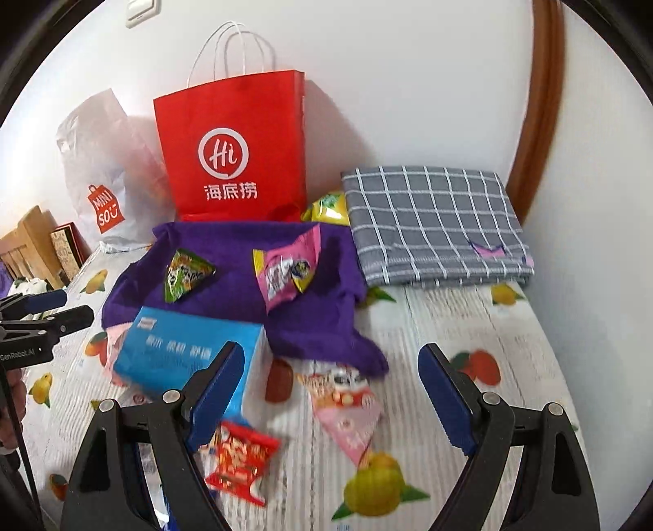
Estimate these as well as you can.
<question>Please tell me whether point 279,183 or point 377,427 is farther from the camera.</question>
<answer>Seen from the camera, of point 279,183 and point 377,427 the further one is point 279,183.</answer>
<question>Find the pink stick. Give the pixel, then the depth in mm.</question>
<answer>I don't see a pink stick.</answer>
